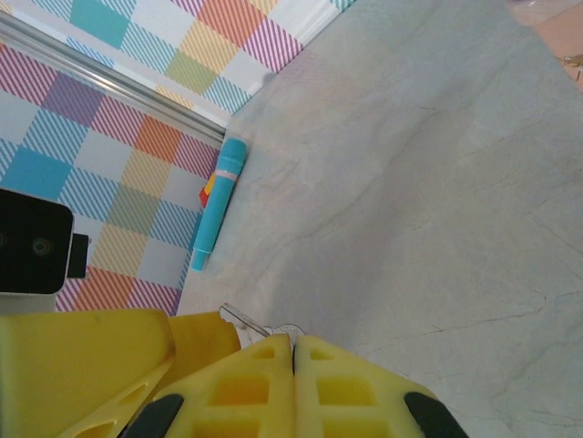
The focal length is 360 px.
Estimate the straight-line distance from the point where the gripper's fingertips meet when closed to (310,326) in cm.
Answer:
26.0

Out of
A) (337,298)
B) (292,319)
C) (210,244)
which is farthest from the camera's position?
(210,244)

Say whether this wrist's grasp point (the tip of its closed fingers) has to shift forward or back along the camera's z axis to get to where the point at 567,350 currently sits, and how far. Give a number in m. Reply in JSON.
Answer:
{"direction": "forward", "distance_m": 0.086}

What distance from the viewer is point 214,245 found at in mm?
616

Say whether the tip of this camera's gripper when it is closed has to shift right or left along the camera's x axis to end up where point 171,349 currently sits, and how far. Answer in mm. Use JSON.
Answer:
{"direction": "left", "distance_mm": 31}

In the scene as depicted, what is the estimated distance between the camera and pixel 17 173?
62.4 centimetres

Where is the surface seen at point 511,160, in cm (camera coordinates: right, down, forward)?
(14.9, -4.0, 23.6)

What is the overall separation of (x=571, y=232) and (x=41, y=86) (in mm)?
830

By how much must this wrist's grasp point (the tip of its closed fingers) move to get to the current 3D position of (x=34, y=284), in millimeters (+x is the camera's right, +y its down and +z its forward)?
(-108, -8, 56)

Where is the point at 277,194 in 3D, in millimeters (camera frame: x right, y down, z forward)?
(-14, -35, 493)

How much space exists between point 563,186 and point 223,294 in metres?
0.42

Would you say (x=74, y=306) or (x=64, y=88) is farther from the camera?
(x=64, y=88)

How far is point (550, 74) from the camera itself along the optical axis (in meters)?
0.23

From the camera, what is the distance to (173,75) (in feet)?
2.38

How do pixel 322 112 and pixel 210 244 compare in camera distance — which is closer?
pixel 322 112

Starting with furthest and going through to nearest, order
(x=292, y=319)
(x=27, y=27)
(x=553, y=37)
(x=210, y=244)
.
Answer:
1. (x=27, y=27)
2. (x=210, y=244)
3. (x=292, y=319)
4. (x=553, y=37)

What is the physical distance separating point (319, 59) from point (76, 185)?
19.74 inches

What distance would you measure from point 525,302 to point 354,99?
29.1 cm

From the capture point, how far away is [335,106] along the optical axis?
0.45 meters

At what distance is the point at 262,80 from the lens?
0.70m

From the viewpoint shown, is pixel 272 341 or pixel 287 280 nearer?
pixel 272 341

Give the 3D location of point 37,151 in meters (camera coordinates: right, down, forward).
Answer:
(-0.457, -0.127, 0.650)

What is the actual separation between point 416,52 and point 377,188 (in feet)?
0.48

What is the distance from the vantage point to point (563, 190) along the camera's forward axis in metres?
0.20

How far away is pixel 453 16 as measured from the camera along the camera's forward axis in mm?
329

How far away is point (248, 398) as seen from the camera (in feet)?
0.24

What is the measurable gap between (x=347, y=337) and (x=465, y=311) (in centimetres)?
10.5
